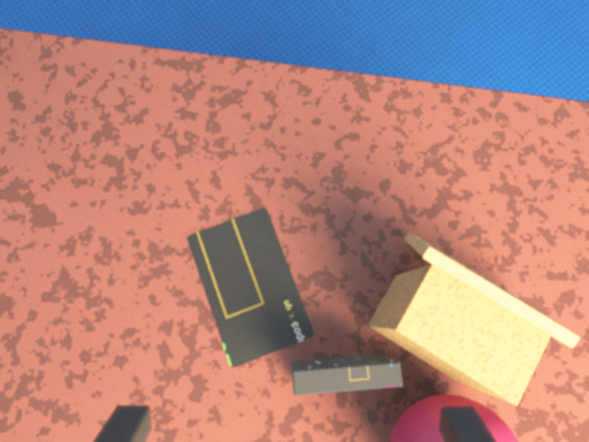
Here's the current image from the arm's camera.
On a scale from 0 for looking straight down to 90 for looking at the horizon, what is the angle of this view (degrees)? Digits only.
12

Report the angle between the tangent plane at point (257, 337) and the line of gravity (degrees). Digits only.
90

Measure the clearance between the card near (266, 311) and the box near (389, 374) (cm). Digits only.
0.9

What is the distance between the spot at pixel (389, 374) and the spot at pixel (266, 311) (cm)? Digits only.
8.3

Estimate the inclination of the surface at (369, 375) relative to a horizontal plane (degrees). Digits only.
0

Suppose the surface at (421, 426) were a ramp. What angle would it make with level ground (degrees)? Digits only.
65

